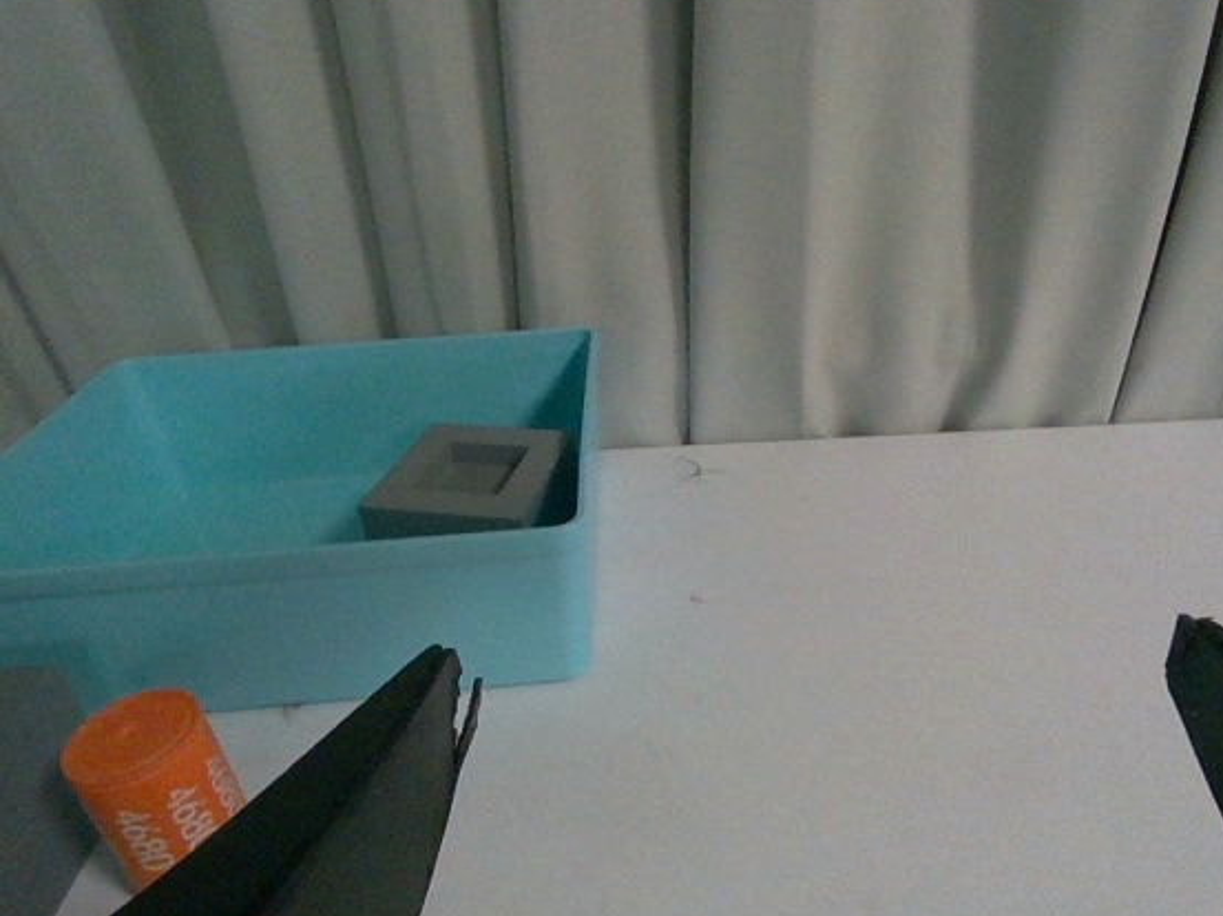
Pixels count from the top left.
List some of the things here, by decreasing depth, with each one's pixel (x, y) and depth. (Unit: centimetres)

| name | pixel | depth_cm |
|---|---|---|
| gray square block | [454, 479] | 48.7 |
| orange cylinder | [151, 771] | 31.4 |

